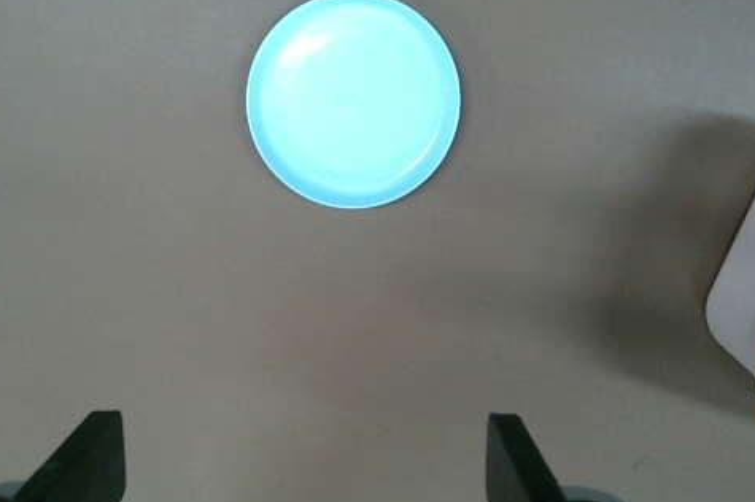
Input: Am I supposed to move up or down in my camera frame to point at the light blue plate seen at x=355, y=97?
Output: Up.
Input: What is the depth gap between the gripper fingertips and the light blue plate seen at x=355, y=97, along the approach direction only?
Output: 39.4 cm.
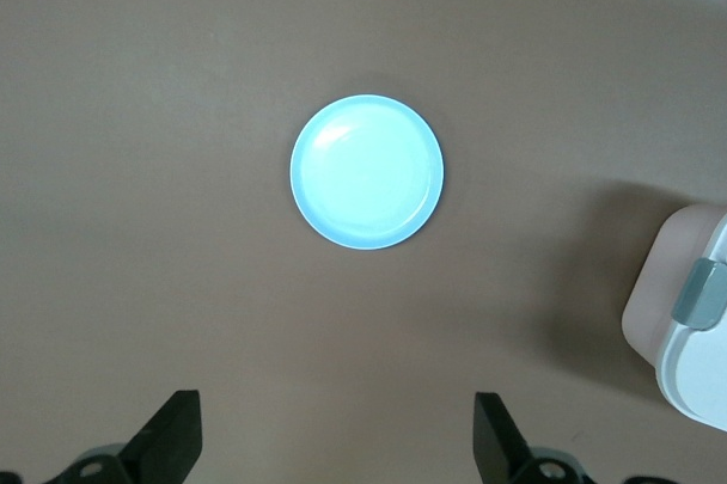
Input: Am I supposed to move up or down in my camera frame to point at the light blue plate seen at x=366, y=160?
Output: Up.
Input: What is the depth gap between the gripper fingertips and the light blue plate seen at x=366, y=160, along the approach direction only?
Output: 41.9 cm.
